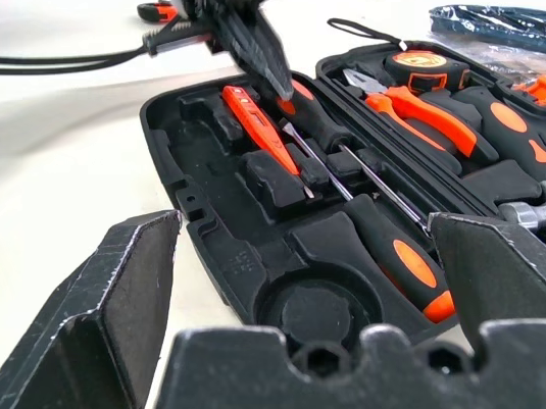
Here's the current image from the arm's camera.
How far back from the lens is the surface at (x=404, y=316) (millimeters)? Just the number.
177
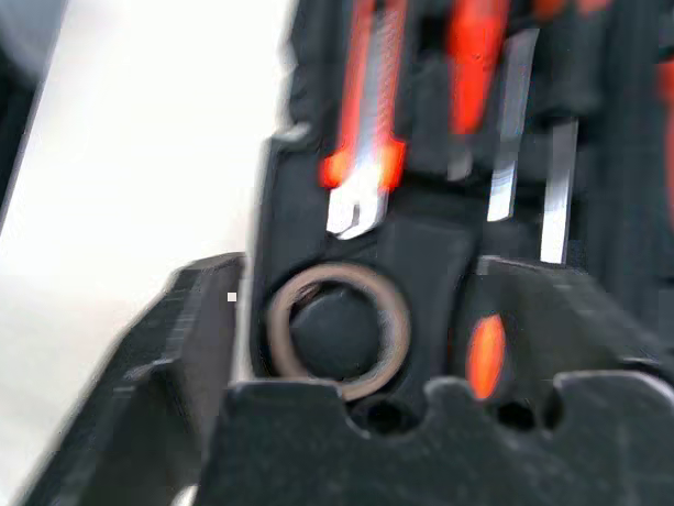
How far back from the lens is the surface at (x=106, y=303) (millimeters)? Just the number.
173
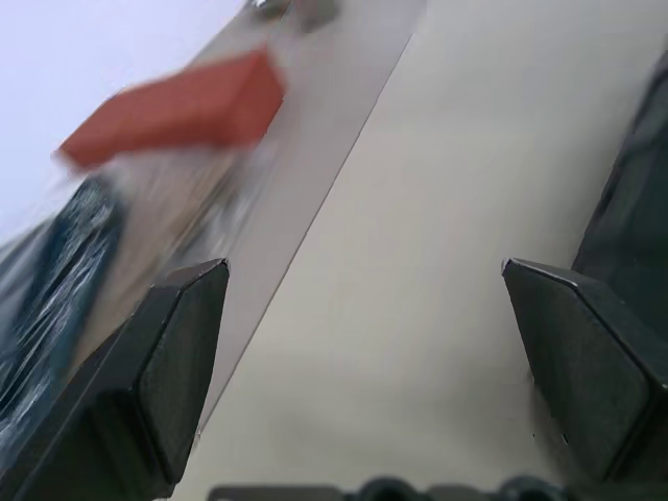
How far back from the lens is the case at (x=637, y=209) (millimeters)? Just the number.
150
